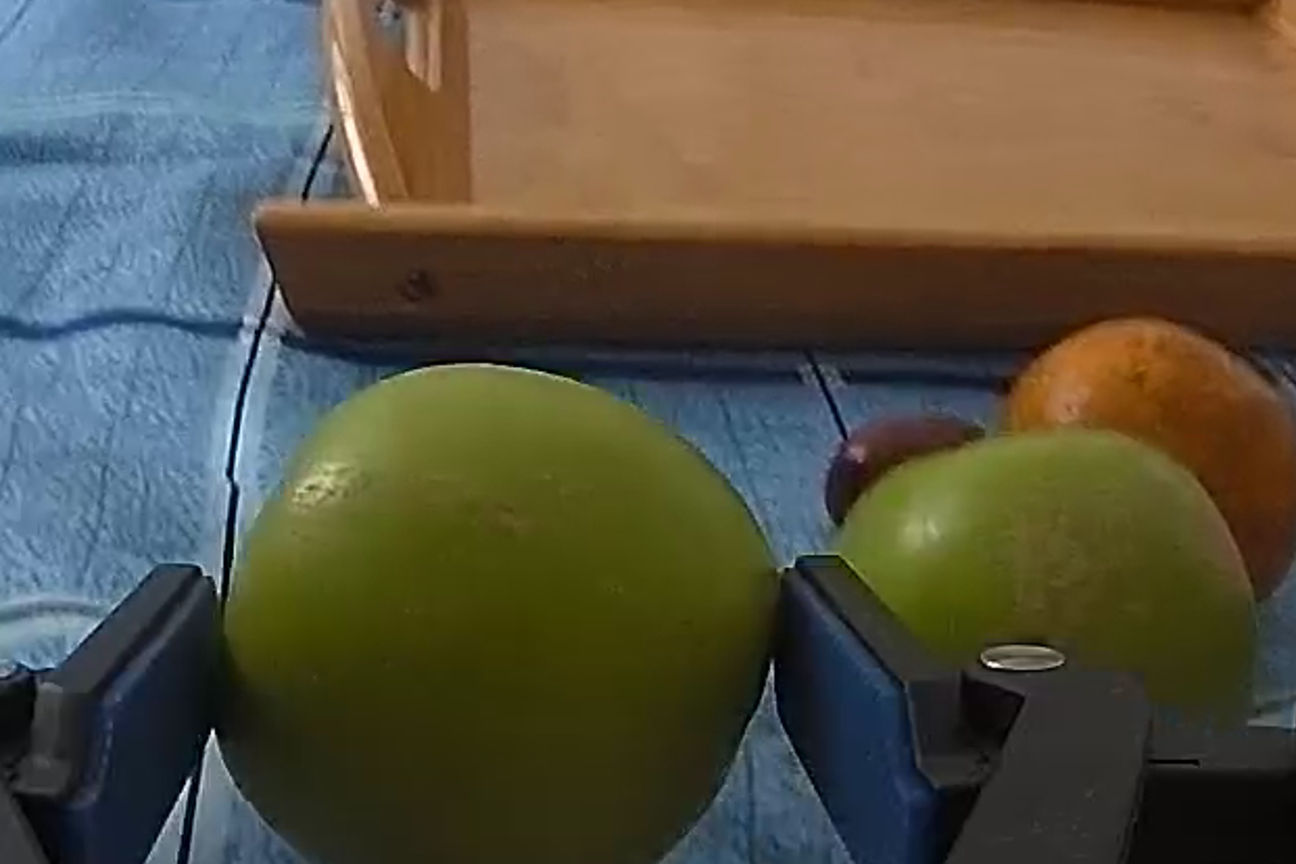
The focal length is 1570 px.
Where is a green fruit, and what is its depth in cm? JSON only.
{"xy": [495, 608], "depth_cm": 12.9}
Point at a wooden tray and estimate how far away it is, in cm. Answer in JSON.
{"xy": [600, 128], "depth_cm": 39.5}
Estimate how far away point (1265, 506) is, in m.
0.210
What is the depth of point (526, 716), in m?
0.128
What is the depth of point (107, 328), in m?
0.296
